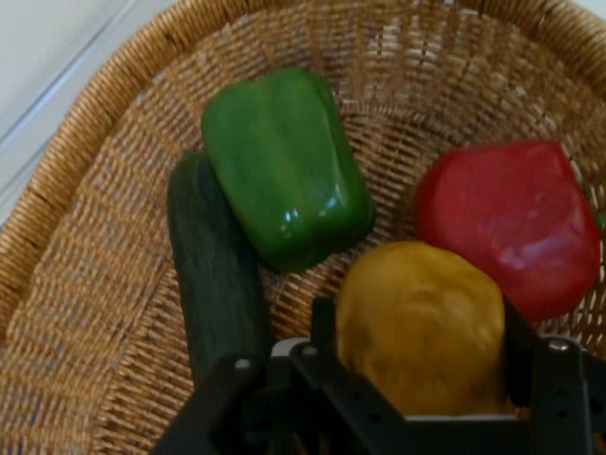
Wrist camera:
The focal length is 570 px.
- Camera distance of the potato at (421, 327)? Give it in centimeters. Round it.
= 15
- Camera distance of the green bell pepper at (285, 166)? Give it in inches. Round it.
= 10
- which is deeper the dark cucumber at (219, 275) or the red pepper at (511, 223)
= dark cucumber
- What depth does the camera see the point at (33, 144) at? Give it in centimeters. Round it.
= 39
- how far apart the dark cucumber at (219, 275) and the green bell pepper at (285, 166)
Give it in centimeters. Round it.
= 6
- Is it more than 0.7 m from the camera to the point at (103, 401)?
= nope
